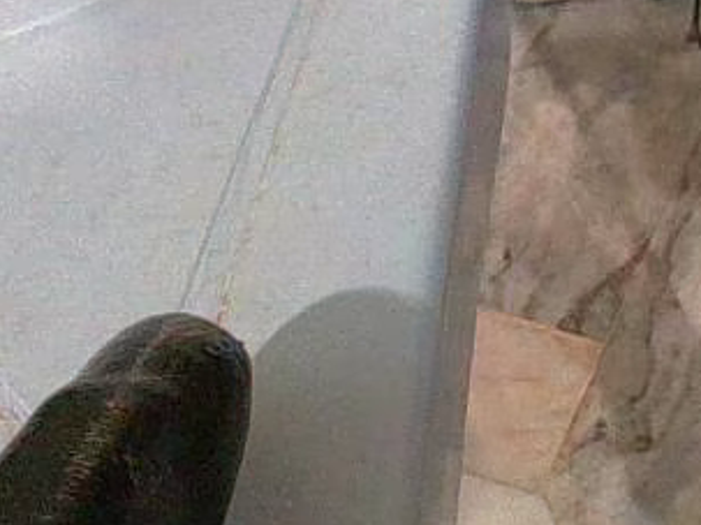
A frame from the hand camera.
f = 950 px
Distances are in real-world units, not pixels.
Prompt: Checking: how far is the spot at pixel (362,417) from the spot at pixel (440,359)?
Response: 0.016 m.

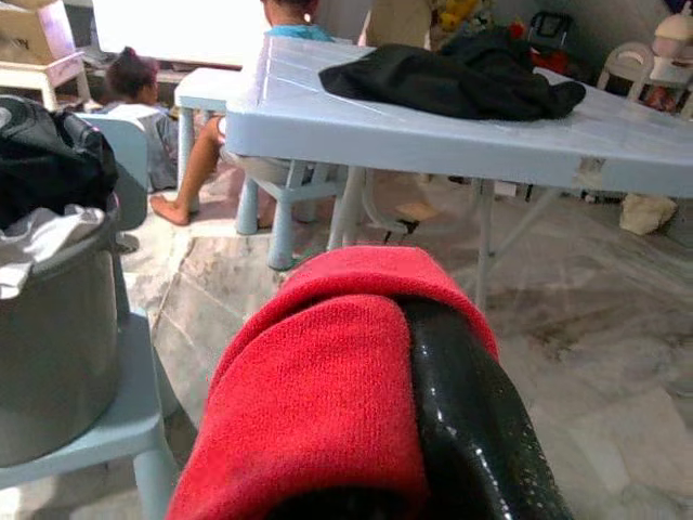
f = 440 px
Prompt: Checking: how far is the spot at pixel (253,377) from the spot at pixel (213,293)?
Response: 1.297 m.

